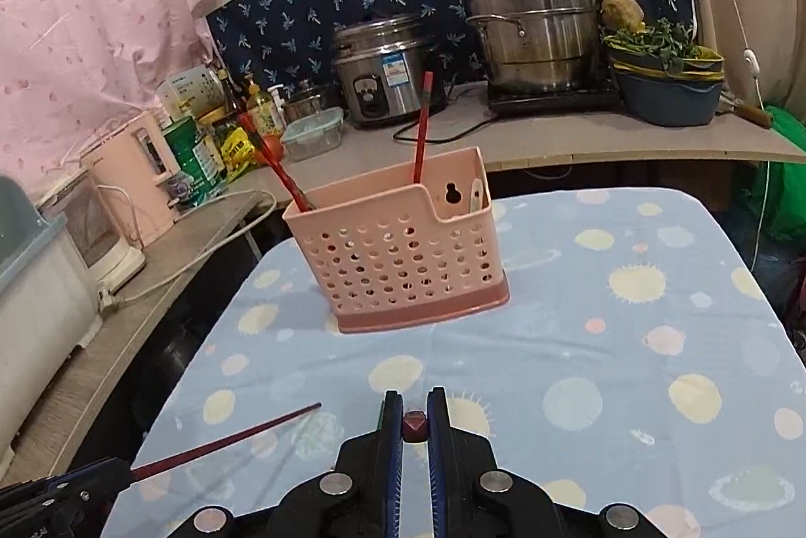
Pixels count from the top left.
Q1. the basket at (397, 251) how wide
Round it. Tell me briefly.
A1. The breadth of the basket at (397, 251) is about 18 centimetres.

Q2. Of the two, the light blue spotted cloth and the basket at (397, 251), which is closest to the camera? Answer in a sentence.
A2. The light blue spotted cloth and the basket at (397, 251) differ in depth, and the closer of them is the light blue spotted cloth.

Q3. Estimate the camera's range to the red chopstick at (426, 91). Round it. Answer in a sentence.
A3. The distance from the camera to the red chopstick at (426, 91) comes out to 34 centimetres.

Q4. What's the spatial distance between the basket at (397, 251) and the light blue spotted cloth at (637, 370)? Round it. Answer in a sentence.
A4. The distance separating the basket at (397, 251) and the light blue spotted cloth at (637, 370) is roughly 23 centimetres.

